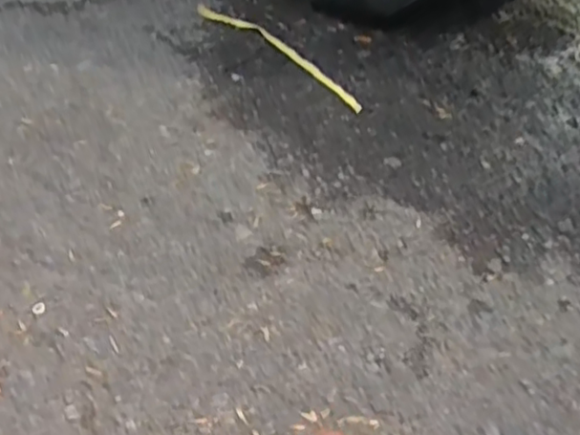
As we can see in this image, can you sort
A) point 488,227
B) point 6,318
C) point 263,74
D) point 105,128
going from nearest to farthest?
point 6,318 → point 488,227 → point 105,128 → point 263,74

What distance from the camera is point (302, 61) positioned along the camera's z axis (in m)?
1.26

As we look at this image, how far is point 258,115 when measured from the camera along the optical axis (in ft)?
3.74

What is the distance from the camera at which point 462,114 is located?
1159mm

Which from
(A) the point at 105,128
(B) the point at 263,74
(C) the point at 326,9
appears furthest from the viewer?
(C) the point at 326,9

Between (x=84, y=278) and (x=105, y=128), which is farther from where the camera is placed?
(x=105, y=128)

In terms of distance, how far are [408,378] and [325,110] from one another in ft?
1.76

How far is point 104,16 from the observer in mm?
1370

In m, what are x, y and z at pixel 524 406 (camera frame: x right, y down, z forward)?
(0.271, 0.219, 0.765)

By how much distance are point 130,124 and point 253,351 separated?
0.51 metres

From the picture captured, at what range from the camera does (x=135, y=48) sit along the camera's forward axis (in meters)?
1.28

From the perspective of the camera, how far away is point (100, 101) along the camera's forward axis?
3.786ft

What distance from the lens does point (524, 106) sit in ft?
3.88

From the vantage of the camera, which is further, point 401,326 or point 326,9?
point 326,9

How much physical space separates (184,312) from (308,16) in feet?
2.66

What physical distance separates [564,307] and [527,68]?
583 millimetres

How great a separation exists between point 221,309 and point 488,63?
0.77 meters

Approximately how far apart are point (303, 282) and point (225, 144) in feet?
1.05

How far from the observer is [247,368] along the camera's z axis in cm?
78.5

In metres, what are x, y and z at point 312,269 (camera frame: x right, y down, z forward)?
(0.031, 0.071, 0.895)

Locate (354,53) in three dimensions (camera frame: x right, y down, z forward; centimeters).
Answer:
(12.9, -32.9, 129.4)

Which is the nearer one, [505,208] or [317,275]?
[317,275]

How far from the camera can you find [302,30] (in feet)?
4.47
